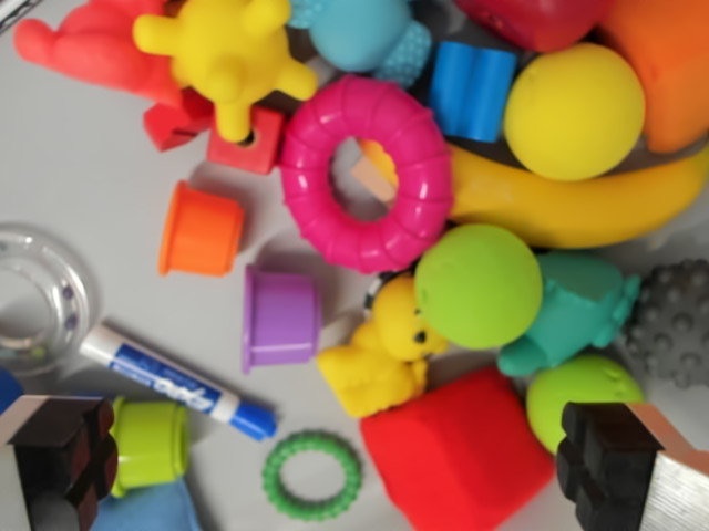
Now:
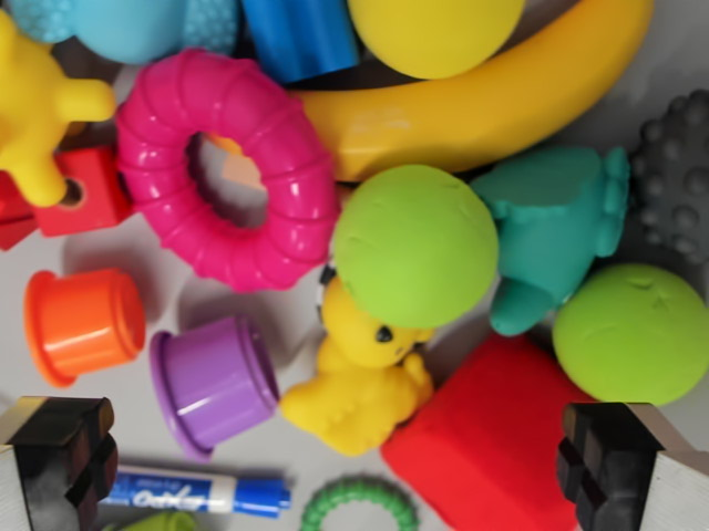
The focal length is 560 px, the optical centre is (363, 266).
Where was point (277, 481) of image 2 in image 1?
[269, 413]
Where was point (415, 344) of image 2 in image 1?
[429, 354]
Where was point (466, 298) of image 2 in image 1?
[504, 337]
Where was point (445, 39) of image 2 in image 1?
[566, 157]
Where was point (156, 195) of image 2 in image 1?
[299, 165]
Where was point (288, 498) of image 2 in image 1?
[274, 429]
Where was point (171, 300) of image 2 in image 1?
[258, 241]
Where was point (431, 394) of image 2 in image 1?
[422, 394]
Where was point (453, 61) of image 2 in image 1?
[562, 172]
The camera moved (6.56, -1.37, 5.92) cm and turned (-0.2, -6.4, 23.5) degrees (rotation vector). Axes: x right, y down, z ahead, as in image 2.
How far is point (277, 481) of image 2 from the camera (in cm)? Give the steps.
In image 1: (269, 413)
Lens distortion: small
Without the rotation = (269, 413) rotated by (0.2, 6.4, -23.5) degrees = (396, 423)
Shift in x = 396 - 277 = 119 px
Pixels from centre = 396 - 363 = 33 px
Depth = (focal length * move right - pixels from centre * move ahead) / shift = (560 * 6.56 - 33 * 5.92) / 119 = (3673.6 - 195.36) / 119 = 3478.24 / 119 = 29.2 cm
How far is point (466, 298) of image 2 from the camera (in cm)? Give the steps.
In image 1: (504, 337)
Lens distortion: small
Without the rotation = (504, 337) rotated by (0.2, 6.4, -23.5) degrees = (588, 260)
Shift in x = 588 - 466 = 122 px
Pixels from centre = 588 - 363 = 225 px
Depth = (focal length * move right - pixels from centre * move ahead) / shift = (560 * 6.56 - 225 * 5.92) / 122 = (3673.6 - 1332) / 122 = 2341.6 / 122 = 19.2 cm
